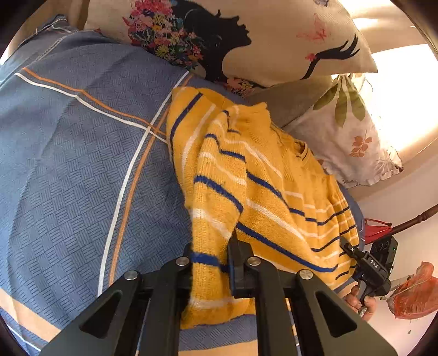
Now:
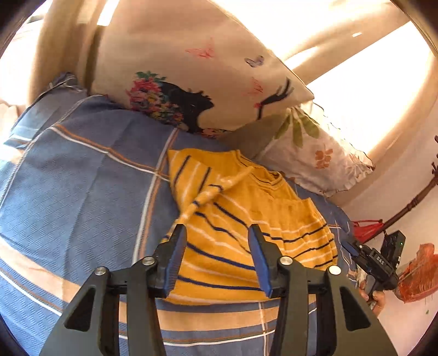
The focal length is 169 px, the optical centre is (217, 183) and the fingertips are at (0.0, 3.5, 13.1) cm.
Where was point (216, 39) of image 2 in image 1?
out of view
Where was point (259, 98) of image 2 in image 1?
[317, 48]
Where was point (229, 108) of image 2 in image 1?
[272, 50]
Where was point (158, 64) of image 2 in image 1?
out of view
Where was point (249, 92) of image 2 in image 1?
[306, 34]
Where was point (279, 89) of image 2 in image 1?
[345, 43]
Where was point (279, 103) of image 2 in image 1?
[338, 63]
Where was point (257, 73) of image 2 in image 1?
[321, 12]
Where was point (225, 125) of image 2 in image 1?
[259, 76]
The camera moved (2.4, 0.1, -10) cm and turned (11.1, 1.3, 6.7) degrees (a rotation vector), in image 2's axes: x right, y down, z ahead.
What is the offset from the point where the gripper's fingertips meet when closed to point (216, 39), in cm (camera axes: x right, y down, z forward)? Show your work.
Same point in image 1: out of view, so can't triangulate
Depth: about 17.0 cm
Right of the camera: about -0.1 cm
Down from the camera: about -20.0 cm
From the fingertips = (right, down, depth) - fingertips = (-0.1, -20.0, 17.0) - (0.0, 3.5, 13.1) = (-0.1, -23.5, 3.9) cm
Between the fingers? no
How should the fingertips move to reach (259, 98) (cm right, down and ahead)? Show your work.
Same point in image 1: (317, 48)
Lens distortion: too large to triangulate
Depth: about 25.3 cm
Right of the camera: about 7.1 cm
Down from the camera: about -14.4 cm
From the fingertips = (right, down, depth) - fingertips = (7.1, -14.4, 25.3) - (0.0, 3.5, 13.1) = (7.1, -17.9, 12.2) cm
Between the fingers? no
